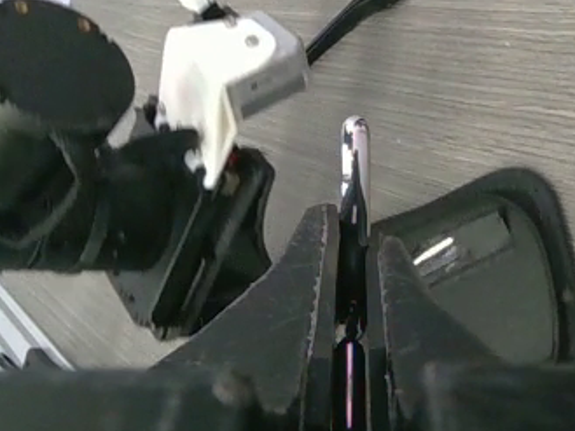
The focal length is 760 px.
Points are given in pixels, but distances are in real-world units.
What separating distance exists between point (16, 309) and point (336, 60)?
0.482 meters

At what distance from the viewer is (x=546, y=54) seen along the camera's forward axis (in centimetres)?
32.5

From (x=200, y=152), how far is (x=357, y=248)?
22.2 cm

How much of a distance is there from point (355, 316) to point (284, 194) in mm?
352

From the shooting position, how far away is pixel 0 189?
0.268 m

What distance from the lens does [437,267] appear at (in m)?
0.359

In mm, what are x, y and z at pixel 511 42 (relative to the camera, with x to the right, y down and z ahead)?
(105, -81, 341)

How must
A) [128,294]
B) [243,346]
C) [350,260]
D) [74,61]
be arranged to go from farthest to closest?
[128,294] → [74,61] → [350,260] → [243,346]

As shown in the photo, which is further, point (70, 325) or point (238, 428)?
point (70, 325)

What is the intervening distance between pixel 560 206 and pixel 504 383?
0.971 feet

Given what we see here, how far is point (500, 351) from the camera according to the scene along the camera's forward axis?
1.066 ft

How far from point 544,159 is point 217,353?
26.5 cm

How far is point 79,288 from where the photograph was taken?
675mm

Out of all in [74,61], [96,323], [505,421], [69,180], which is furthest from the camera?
[96,323]

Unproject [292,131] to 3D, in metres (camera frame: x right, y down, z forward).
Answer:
(0.004, -0.052, 0.465)

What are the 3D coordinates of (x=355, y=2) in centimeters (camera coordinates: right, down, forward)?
(3.8, -11.9, 41.3)

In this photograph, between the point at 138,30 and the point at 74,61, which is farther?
the point at 138,30

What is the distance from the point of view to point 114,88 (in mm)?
262

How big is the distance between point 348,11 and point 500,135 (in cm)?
12.7

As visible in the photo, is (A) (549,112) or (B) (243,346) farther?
(A) (549,112)

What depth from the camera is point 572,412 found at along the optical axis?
3.2 centimetres

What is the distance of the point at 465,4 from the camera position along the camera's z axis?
0.365 metres

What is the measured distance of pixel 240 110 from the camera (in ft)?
1.056
